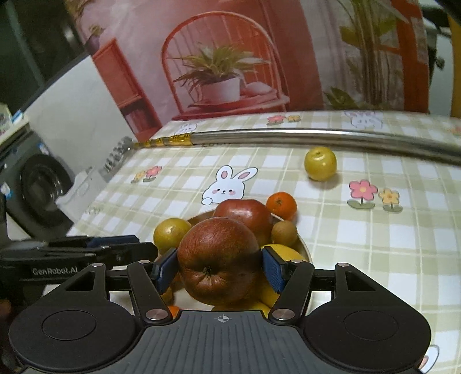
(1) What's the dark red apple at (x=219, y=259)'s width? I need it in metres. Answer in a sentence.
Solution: From the image, the width of the dark red apple at (x=219, y=259) is estimated at 0.051 metres.
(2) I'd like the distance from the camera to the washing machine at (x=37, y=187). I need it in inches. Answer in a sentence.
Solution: From the lens, the washing machine at (x=37, y=187) is about 42.5 inches away.
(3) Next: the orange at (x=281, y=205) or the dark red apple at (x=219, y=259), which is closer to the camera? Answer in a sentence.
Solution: Looking at the orange at (x=281, y=205) and the dark red apple at (x=219, y=259), what sits nearer the lens is the dark red apple.
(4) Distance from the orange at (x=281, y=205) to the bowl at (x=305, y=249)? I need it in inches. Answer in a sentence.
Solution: Going straight from the bowl at (x=305, y=249) to the orange at (x=281, y=205) covers 2.7 inches.
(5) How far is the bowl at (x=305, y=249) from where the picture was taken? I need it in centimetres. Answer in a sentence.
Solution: The bowl at (x=305, y=249) sits 19.5 centimetres from the camera.
